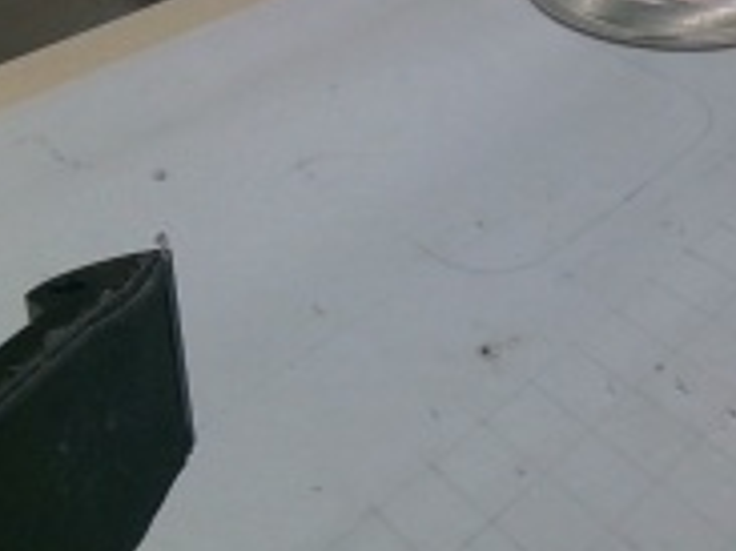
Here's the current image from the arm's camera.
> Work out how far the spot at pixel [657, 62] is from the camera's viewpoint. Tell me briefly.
0.375 m or so.
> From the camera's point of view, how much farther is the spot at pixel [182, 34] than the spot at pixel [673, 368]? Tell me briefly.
Roughly 0.182 m farther from the camera.
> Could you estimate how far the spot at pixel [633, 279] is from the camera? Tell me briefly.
0.283 m or so.
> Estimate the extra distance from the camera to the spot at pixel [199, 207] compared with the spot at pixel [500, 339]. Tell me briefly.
Looks like 0.065 m.
